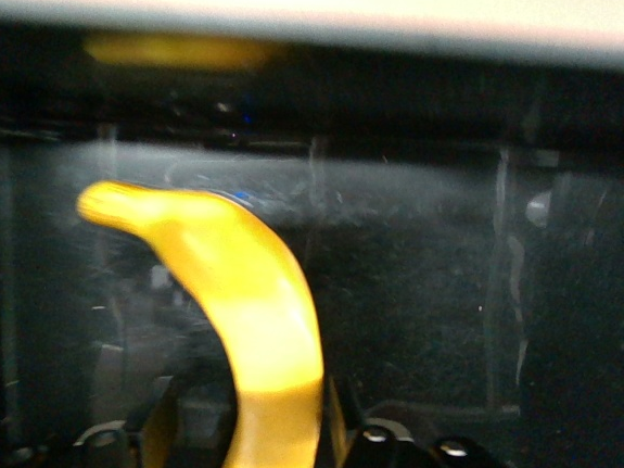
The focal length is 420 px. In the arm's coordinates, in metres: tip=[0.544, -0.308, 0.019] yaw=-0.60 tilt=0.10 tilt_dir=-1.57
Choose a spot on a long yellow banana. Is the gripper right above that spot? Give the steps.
Long yellow banana: pixel (231, 263)
Where the gripper would land: (253, 397)
Gap right in the picture ≈ -0.006 m
Gap up in the picture ≈ 0.055 m
Picture right, in the arm's axes = (cos(yaw), sin(yaw)) = (cos(-0.60), sin(-0.60)) = (0.825, -0.565)
Picture up, in the arm's axes = (-sin(yaw), cos(yaw)) = (0.565, 0.825)
Move = gap right × picture right + gap up × picture up = -0.006 × (0.825, -0.565) + 0.055 × (0.565, 0.825) = (0.026, 0.049) m
New position = tip + move = (0.544, -0.308) + (0.026, 0.049) = (0.570, -0.259) m
Length of the move = √(0.026² + 0.049²) = 0.055 m
Lined up (within 0.02 m)? 0.055 ≥ 0.02, so no
